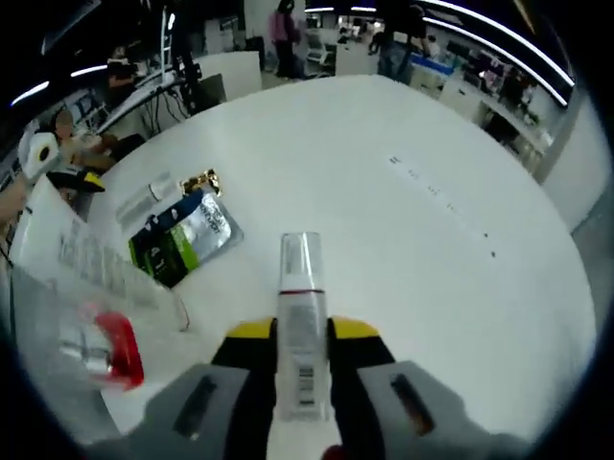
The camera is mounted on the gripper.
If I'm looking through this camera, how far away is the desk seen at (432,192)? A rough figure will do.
Maybe 262 mm.

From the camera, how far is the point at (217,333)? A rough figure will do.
It's 164 mm away.

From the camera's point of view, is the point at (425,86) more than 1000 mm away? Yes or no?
yes

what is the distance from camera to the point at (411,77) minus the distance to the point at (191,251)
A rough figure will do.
1269 mm farther.

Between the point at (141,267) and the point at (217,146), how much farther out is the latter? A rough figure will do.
140 mm behind.

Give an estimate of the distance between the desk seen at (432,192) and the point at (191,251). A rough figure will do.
I'd say 345 mm.

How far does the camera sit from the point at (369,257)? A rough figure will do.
Its depth is about 208 mm.

